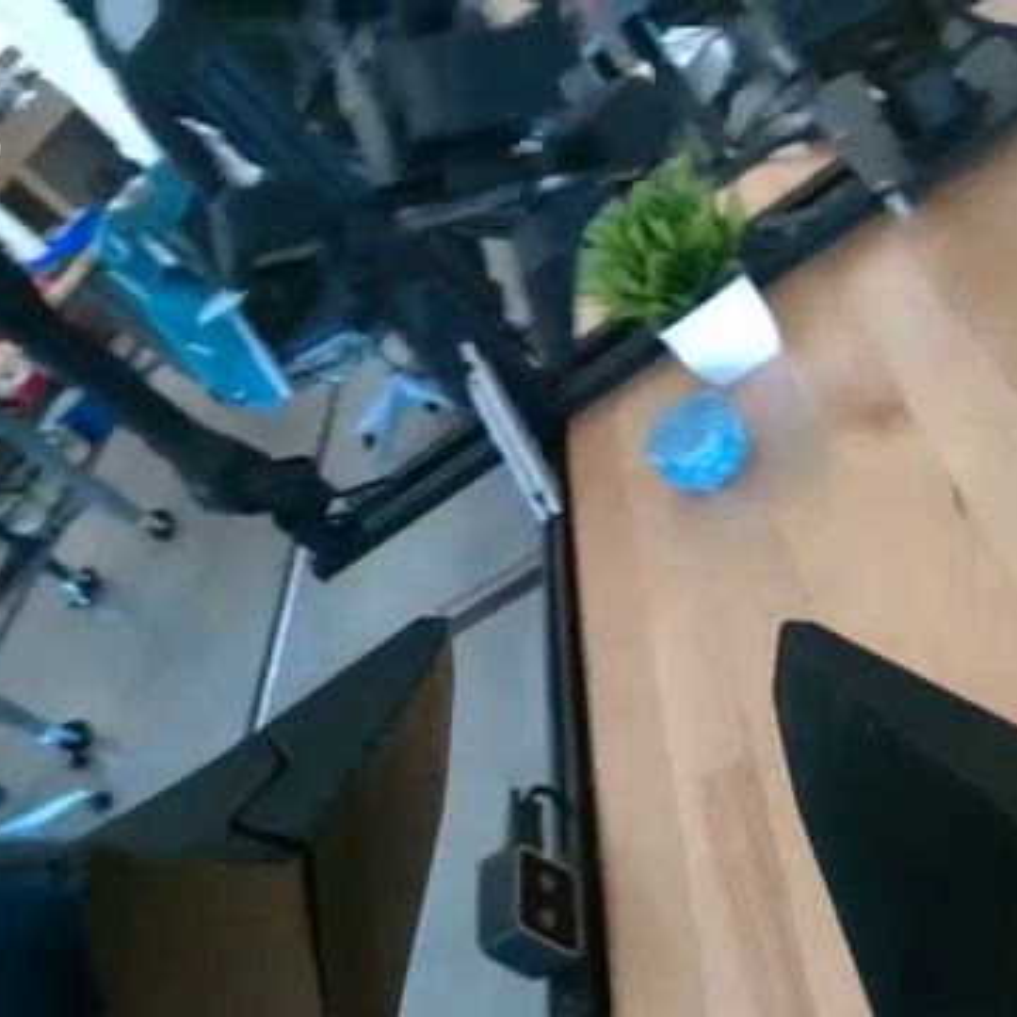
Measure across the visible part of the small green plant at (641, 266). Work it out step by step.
True span ≈ 10.5 cm
Edges: (596, 304), (725, 198)
Span in the image = √((725 - 596)² + (304 - 198)²) = 167 px
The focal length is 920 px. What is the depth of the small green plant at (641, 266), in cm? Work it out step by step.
Distance = focal length × true span / span in the image = 920 × 10.5 / 167 = 57.8 cm
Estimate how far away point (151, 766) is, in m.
2.88
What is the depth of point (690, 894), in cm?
42.4
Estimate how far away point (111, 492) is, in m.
4.02
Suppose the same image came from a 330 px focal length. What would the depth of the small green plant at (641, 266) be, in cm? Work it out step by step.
Distance = focal length × true span / span in the image = 330 × 10.5 / 167 = 20.7 cm
